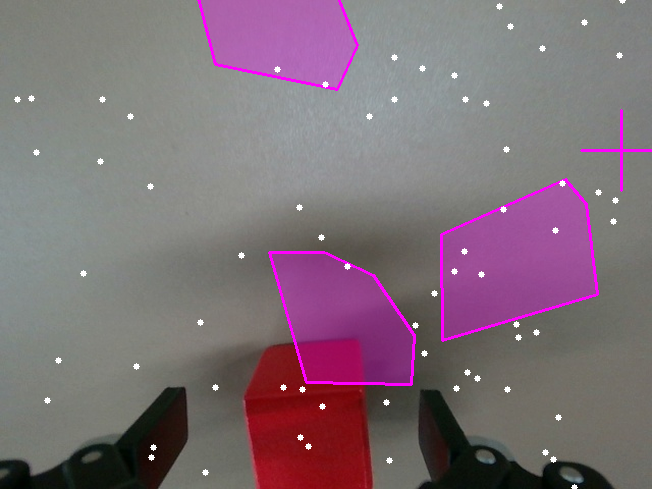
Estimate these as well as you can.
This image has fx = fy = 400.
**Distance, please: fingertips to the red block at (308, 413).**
The red block at (308, 413) is 1.8 centimeters away.

